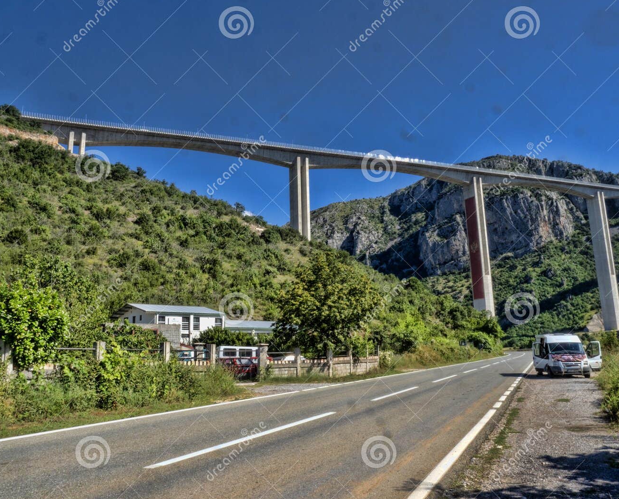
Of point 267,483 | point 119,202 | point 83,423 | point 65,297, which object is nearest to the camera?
point 267,483

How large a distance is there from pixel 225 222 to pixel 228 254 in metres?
11.4

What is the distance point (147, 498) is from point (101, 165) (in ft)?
225

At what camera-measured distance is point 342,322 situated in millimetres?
24841

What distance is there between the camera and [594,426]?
8.74 meters

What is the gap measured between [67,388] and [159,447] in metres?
5.90

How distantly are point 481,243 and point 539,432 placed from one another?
70.3 m

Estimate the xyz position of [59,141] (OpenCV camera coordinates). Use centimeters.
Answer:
(-3552, -1539, 6490)

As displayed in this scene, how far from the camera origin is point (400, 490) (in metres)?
4.95

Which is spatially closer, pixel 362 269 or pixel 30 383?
pixel 30 383

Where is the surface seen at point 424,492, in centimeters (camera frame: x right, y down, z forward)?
(122, 257, 484)

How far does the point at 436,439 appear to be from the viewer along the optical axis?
26.1 feet

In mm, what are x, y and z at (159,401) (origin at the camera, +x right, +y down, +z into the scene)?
(-4383, 4423, 13342)

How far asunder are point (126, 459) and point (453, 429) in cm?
595

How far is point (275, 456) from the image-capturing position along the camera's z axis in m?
6.51

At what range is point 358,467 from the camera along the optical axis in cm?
591

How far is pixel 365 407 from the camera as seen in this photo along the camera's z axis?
12.0 metres

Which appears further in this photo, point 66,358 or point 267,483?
point 66,358

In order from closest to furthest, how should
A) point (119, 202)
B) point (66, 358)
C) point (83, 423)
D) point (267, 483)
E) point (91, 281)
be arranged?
point (267, 483) < point (83, 423) < point (66, 358) < point (91, 281) < point (119, 202)

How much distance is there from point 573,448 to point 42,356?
1152 cm

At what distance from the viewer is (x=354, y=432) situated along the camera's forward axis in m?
8.47

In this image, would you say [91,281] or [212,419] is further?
[91,281]

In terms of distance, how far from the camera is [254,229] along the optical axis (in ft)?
219
